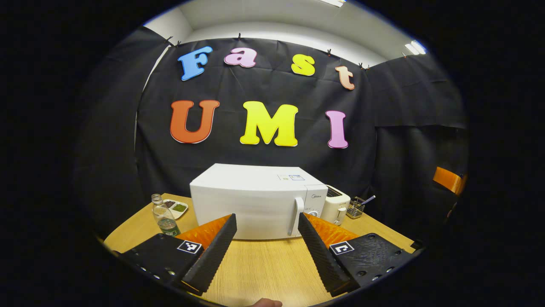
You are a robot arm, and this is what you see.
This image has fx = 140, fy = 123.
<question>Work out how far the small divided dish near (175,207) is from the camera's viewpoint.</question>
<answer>46.7 centimeters</answer>
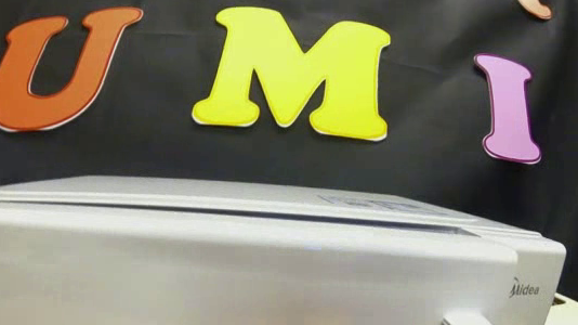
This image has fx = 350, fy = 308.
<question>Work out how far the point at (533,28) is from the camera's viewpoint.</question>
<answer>72.8 centimeters</answer>
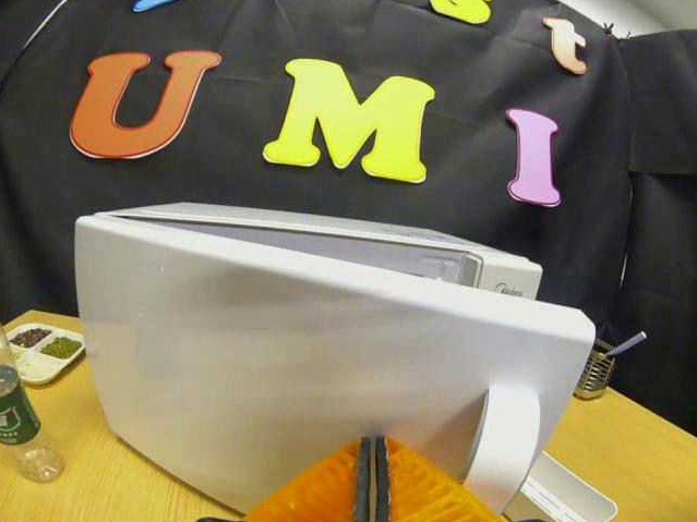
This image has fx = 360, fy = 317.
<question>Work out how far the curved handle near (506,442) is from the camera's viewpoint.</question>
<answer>10.0 centimeters</answer>
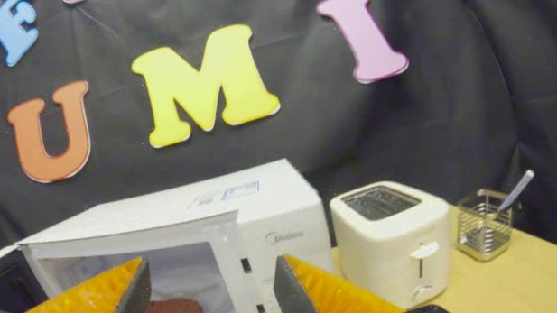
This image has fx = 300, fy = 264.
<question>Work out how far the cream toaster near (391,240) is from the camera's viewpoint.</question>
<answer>32.5 centimeters</answer>
